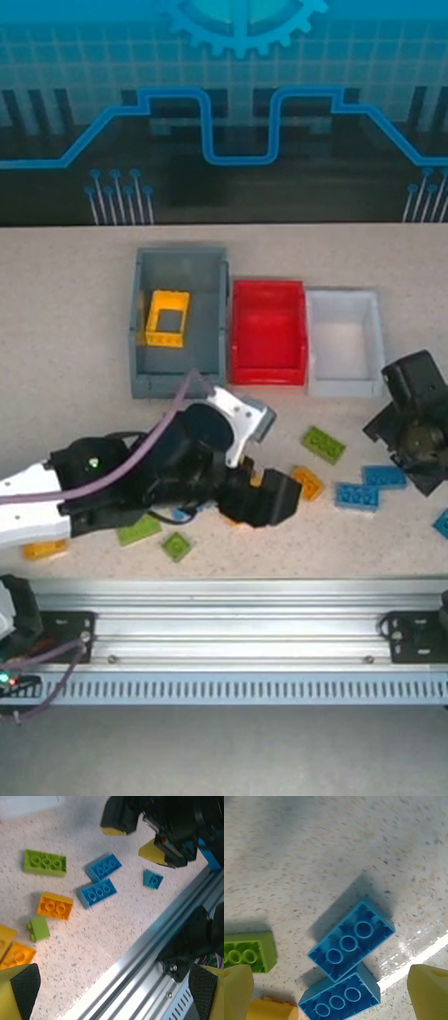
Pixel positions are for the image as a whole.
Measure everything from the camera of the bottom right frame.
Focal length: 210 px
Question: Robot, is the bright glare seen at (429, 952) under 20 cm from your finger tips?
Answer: yes

